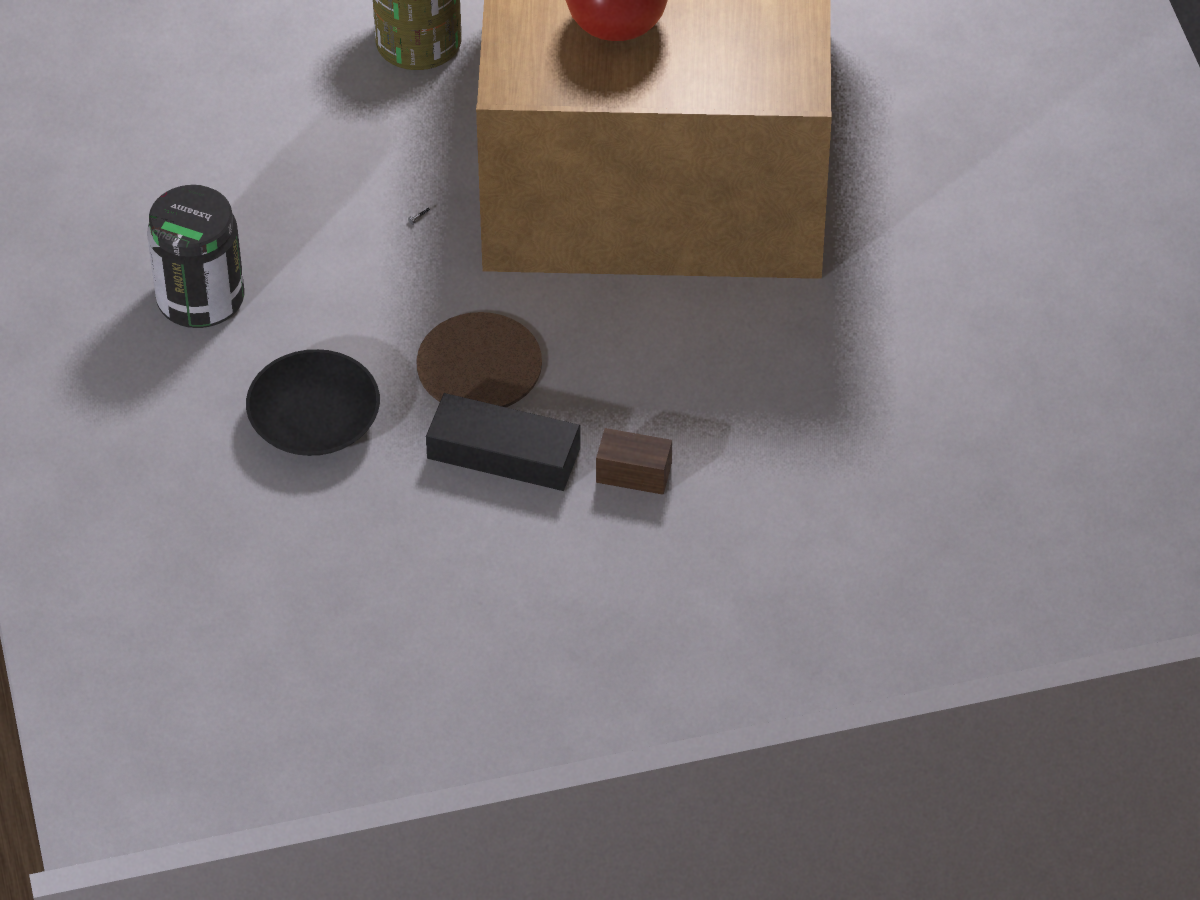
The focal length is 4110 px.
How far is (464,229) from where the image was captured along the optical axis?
3456 millimetres

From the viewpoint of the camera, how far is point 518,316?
3.397m

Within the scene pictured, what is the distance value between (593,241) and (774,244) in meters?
0.149

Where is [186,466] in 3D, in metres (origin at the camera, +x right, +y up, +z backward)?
(-0.333, -0.013, -3.302)

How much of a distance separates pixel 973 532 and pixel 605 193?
16.13 inches

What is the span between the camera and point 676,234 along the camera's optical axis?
3383mm

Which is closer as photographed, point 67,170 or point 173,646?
point 173,646

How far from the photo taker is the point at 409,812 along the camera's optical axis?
2.953 m

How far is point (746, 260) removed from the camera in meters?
3.406

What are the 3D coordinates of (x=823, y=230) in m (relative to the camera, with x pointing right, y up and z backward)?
(0.184, 0.180, -3.373)

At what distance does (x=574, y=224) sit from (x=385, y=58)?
29.5 centimetres

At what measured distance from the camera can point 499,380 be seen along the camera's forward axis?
3.351 m

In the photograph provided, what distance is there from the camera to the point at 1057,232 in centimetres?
345.2

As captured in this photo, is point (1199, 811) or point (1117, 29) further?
point (1117, 29)

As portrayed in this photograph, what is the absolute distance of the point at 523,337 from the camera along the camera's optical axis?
3.378 meters

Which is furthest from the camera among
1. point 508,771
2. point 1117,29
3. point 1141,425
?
point 1117,29

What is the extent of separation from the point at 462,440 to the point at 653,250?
0.825ft
